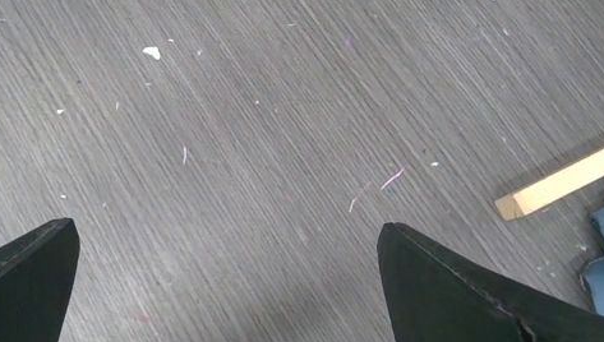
distance from camera to the surface at <545, 221>? Answer in millimetres. Format: JSON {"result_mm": 313}
How distant is the surface at <203, 27> from the surface at <183, 66>? Answer in millimetres. Format: JSON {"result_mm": 27}
Tell me how far into the scene the surface at <203, 27> sits, measured from the camera. Answer in millimetres. Format: JSON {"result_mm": 320}
Say how far the surface at <155, 110> is from the surface at <368, 259>. Answer in millimetres. Format: JSON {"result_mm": 143}
